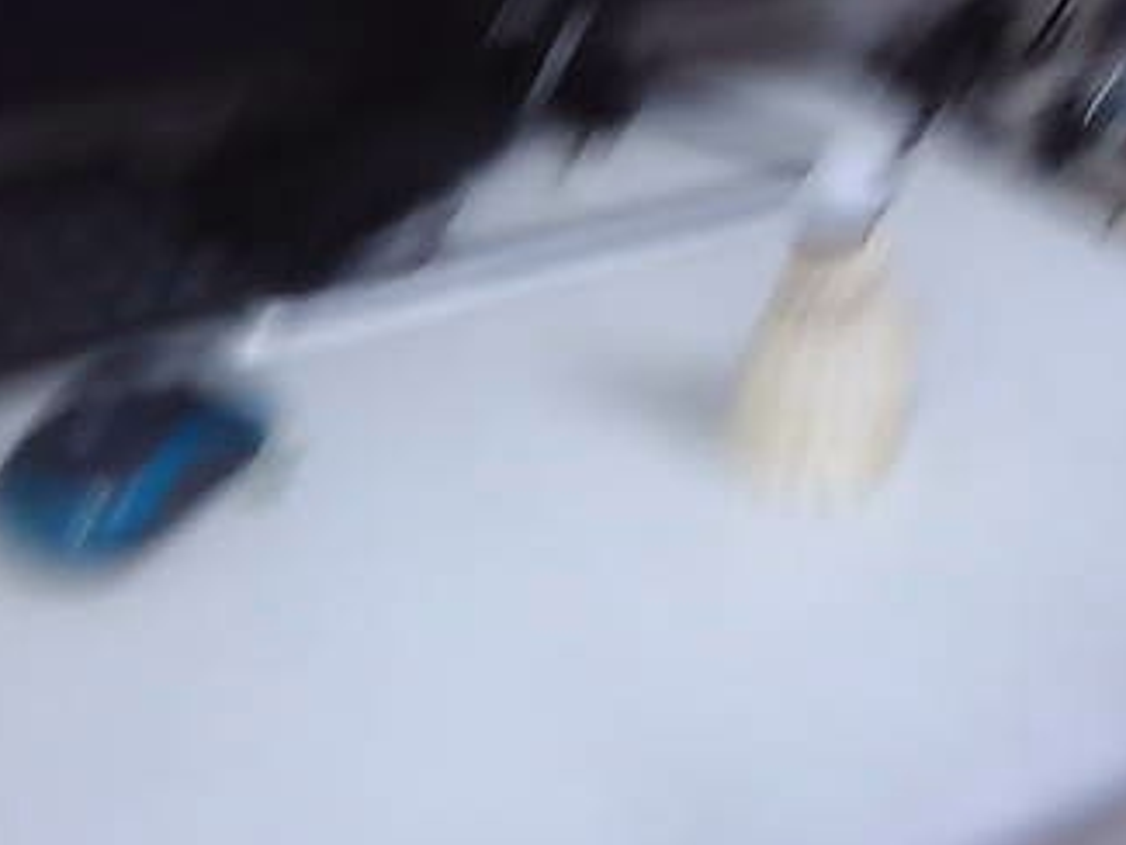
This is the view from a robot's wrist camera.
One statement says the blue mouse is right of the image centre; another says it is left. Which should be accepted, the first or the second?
the second
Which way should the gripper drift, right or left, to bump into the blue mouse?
left
